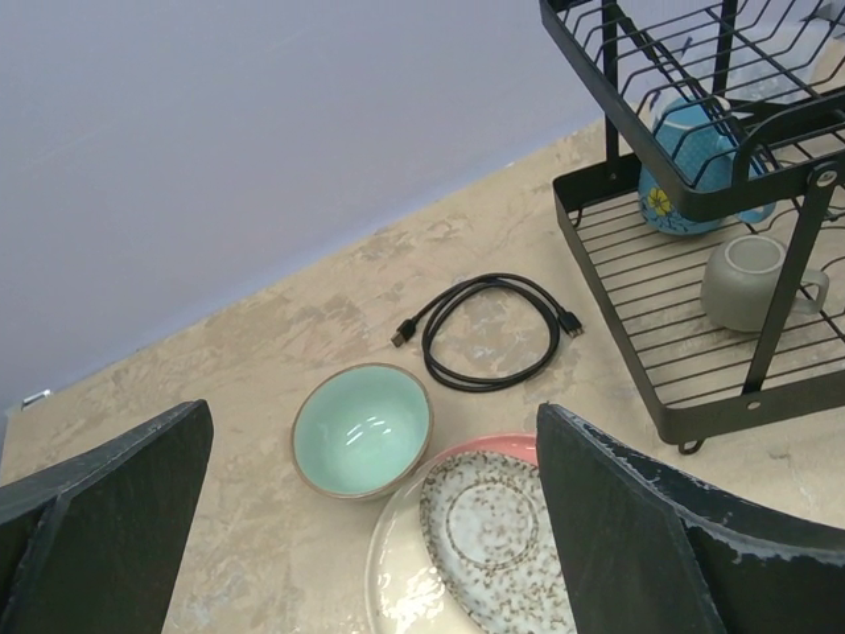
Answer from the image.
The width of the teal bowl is 12 centimeters.
